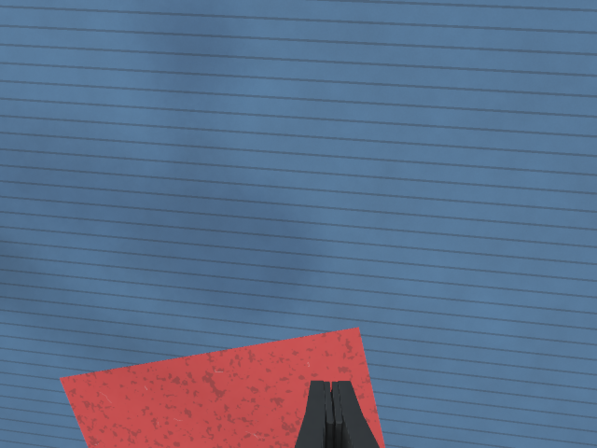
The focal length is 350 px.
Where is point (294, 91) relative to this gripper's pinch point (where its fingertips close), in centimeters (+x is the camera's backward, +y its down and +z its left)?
(-8.0, -15.1, 1.5)

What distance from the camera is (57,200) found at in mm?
243

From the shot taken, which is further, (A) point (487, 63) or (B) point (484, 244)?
(B) point (484, 244)

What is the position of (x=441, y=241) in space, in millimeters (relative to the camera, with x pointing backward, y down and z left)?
(-226, 11, -93)

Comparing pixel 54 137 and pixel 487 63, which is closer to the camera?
pixel 487 63

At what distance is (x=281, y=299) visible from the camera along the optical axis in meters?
0.245

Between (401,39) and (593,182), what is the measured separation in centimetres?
14.4

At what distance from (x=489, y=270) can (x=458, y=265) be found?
0.78 inches

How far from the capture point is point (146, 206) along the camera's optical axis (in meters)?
0.238

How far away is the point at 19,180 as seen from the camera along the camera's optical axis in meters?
0.242

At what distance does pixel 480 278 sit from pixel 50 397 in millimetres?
339

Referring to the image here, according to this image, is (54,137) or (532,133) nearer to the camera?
(532,133)

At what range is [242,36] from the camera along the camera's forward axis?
0.210m

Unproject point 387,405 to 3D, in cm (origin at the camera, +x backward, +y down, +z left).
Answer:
(-25.5, 13.3, -6.5)

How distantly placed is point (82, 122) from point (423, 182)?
8.87 inches

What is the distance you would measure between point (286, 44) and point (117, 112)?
0.118 meters

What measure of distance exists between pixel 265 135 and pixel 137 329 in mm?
172

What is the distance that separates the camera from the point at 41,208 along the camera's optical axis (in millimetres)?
246

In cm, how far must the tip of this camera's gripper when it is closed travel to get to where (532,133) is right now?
19.2

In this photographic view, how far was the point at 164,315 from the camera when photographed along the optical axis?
0.838ft

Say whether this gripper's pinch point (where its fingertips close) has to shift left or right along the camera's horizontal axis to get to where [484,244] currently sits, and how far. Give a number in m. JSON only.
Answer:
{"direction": "right", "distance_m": 0.108}

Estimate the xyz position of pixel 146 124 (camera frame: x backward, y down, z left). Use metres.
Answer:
(-0.226, -0.065, 0.098)

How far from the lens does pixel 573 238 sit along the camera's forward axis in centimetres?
21.9

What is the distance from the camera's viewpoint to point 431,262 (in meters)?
0.230
